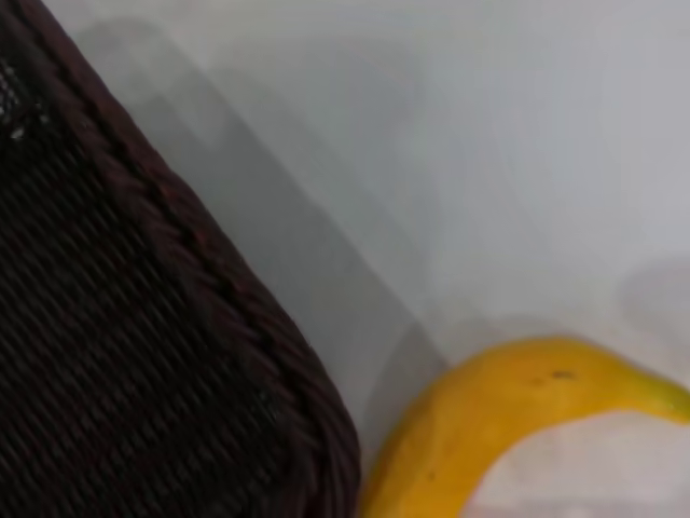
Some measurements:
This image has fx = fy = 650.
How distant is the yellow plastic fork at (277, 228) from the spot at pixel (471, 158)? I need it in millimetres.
This photo doesn't show any yellow plastic fork.
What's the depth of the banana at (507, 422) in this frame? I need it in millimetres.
261mm
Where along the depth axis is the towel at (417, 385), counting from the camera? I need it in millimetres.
I can't see the towel here.
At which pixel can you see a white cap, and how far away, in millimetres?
I don't see a white cap.
